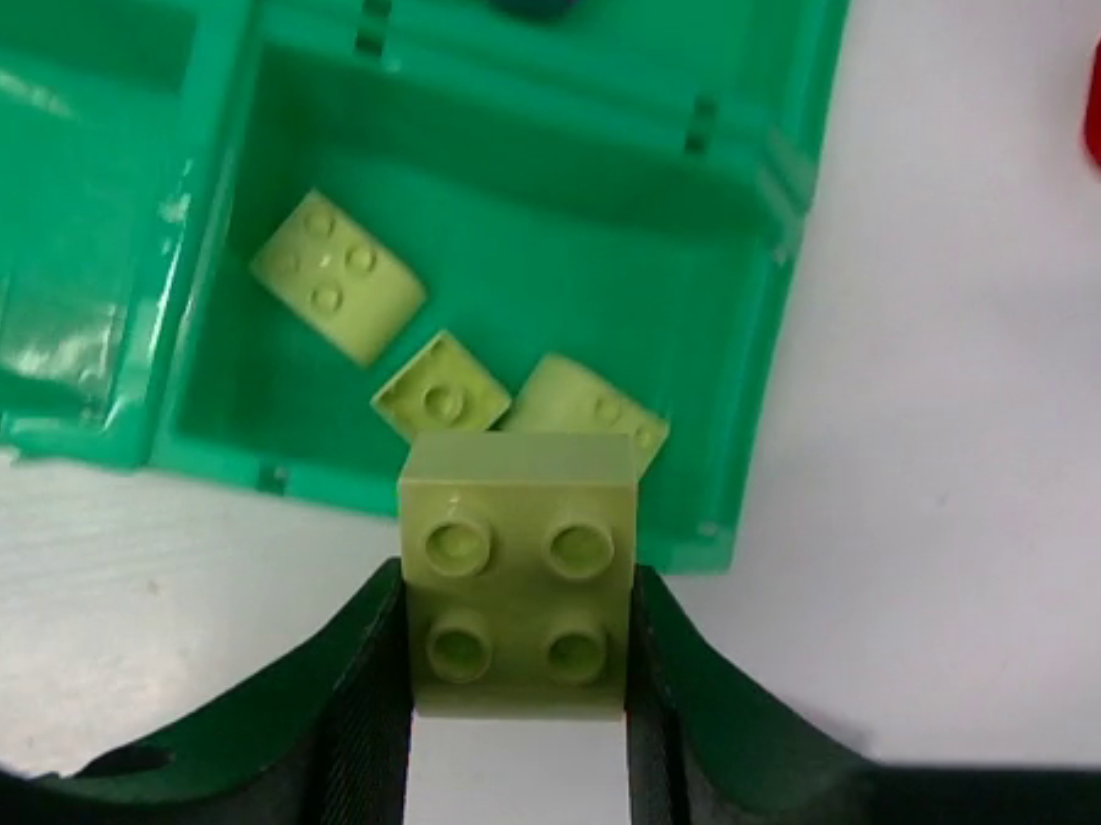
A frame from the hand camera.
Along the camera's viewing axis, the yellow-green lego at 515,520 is 13 centimeters out.
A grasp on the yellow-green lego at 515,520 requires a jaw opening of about 3 centimeters.
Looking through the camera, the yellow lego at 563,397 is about 31 centimeters away.
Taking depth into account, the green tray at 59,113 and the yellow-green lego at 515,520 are 25 centimeters apart.
